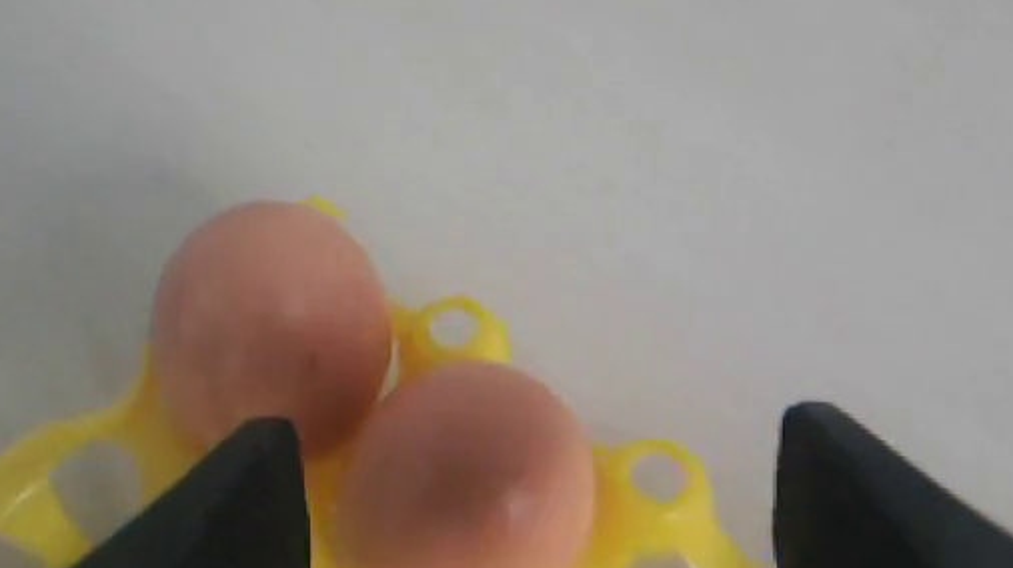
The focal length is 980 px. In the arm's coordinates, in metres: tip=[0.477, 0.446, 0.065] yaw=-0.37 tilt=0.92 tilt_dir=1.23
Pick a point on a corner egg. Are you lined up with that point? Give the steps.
Corner egg: pixel (269, 327)
Spot straight below the gripper: (536, 562)
Offset right in the picture ≈ -0.045 m
Offset up in the picture ≈ 0.036 m
Picture right, in the arm's axes = (cos(yaw), sin(yaw)) = (cos(-0.37), sin(-0.37)) = (0.932, -0.362)
Picture up, in the arm's axes = (-sin(yaw), cos(yaw)) = (0.362, 0.932)
Move = offset right × picture right + offset up × picture up = -0.045 × (0.932, -0.362) + 0.036 × (0.362, 0.932) = (-0.029, 0.050) m
Target = tip + move = (0.477, 0.446) + (-0.029, 0.050) = (0.448, 0.496) m
Length of the move = √((-0.029)² + 0.050²) = 0.058 m
Lined up (within 0.02 m)? 0.058 ≥ 0.02, so no
